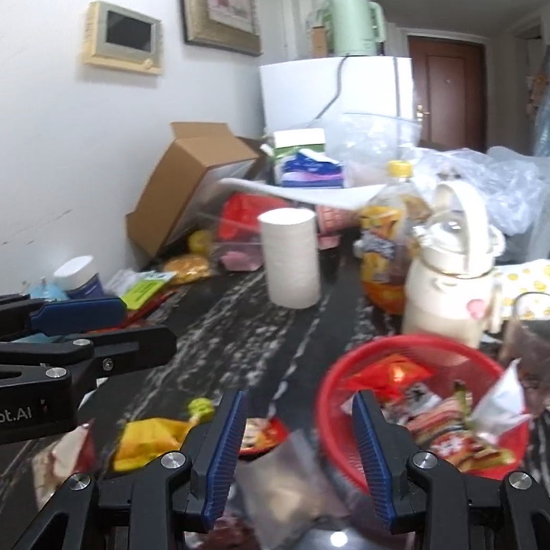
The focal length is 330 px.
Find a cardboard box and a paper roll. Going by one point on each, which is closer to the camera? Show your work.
Cardboard box: at (203, 153), depth ~ 51.8 cm
Paper roll: at (289, 230), depth ~ 40.3 cm
Depths: 40.3 < 51.8
Answer: paper roll
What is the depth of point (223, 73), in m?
0.833
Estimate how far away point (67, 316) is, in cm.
14.7
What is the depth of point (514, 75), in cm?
195.0
